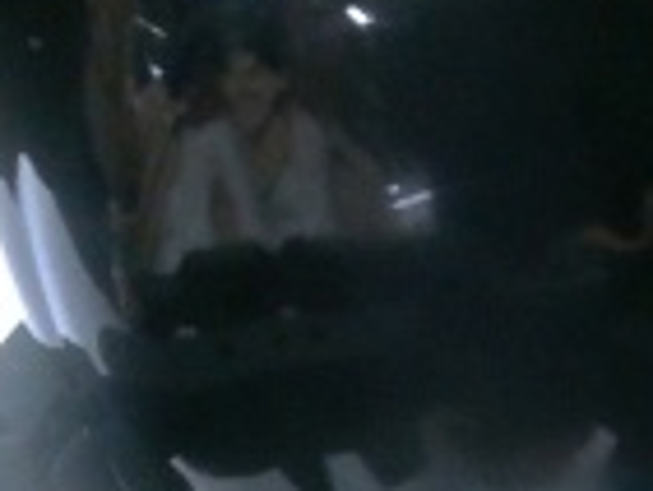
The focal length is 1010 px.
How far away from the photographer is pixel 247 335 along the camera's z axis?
0.054 metres

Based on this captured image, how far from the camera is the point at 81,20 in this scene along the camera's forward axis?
54mm

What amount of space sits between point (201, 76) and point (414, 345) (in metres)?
0.017

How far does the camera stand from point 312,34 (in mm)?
47

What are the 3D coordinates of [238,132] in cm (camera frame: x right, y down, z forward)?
(-0.4, -0.6, 5.0)

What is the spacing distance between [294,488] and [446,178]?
0.86 inches

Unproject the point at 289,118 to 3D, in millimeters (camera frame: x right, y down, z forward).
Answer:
(-2, -6, 48)

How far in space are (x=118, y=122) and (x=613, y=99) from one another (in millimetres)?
25

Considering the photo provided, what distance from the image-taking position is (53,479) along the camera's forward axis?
0.071 meters

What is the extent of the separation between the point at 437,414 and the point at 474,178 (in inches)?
0.51

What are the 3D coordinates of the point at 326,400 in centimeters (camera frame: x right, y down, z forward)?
(0.0, 0.8, 5.4)

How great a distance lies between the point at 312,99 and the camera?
0.048 m

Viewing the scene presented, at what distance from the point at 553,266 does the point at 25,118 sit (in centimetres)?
3.2

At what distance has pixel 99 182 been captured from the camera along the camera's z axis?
5.6 centimetres

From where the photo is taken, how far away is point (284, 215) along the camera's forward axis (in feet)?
0.164

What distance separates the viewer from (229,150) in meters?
0.050

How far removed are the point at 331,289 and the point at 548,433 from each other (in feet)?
0.045

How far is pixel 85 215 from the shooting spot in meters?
0.058
